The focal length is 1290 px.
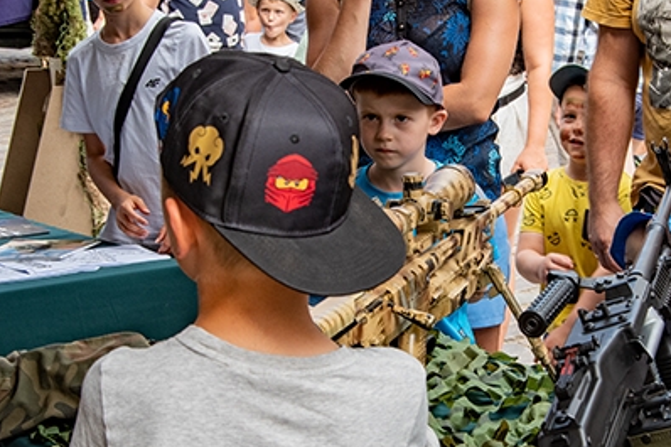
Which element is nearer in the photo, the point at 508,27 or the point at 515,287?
the point at 508,27

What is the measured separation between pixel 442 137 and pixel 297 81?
1.95 metres

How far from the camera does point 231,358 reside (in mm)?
1765

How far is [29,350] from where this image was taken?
3.15 meters

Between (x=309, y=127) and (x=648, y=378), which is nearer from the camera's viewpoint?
(x=309, y=127)

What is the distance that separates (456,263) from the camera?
9.90ft

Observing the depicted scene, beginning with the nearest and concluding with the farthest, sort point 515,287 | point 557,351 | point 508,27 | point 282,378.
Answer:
point 282,378 → point 557,351 → point 508,27 → point 515,287

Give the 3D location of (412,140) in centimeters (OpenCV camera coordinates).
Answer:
(21, -22, 348)

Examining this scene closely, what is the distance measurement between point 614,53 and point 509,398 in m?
1.30

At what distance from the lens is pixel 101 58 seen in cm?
425

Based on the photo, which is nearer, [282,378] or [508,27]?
[282,378]

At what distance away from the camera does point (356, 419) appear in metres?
1.76

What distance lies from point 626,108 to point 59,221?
2.44 meters

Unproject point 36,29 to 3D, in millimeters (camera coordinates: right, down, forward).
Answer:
(-1325, -860, 5854)

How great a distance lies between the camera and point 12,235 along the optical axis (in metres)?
4.15

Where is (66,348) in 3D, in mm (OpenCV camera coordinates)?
(-606, 283, 2959)

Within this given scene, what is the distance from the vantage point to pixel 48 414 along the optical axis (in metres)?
2.81

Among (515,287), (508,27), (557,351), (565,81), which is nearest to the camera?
(557,351)

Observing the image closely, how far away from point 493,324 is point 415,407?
2.14 m

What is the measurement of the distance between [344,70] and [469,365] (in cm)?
100

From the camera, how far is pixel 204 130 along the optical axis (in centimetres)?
181

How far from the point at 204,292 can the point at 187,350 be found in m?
0.10

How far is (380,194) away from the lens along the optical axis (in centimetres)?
344
